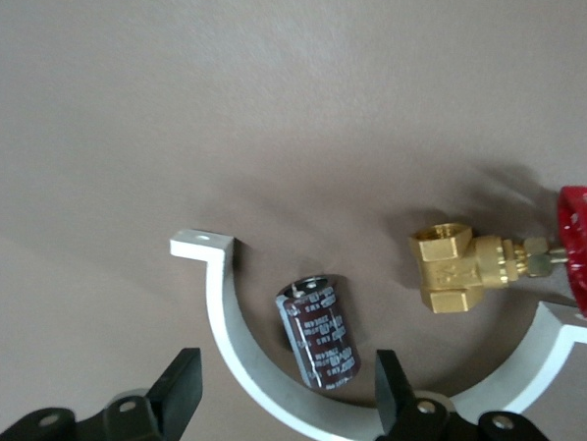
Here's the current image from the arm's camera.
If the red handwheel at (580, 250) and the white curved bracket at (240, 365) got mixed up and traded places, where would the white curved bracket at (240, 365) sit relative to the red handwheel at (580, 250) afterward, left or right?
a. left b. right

b.

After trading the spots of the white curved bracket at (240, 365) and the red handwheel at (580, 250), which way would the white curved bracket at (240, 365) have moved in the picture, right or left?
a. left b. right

b.

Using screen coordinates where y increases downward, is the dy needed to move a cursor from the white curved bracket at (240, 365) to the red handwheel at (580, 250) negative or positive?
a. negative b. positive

a.

